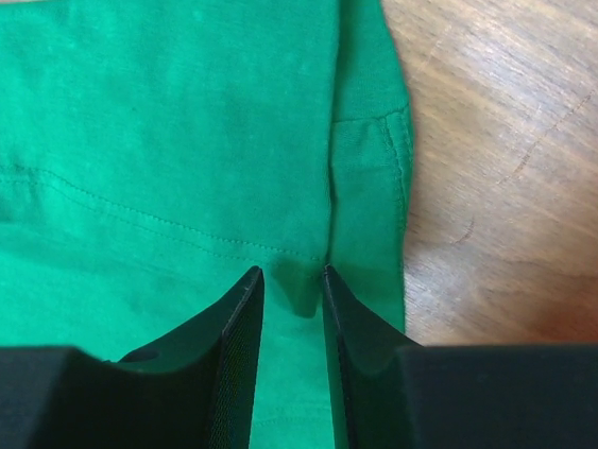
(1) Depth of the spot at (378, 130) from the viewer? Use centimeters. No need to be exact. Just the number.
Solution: 14
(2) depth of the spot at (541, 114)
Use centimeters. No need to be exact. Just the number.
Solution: 13
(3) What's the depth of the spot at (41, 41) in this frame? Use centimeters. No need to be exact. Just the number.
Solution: 15
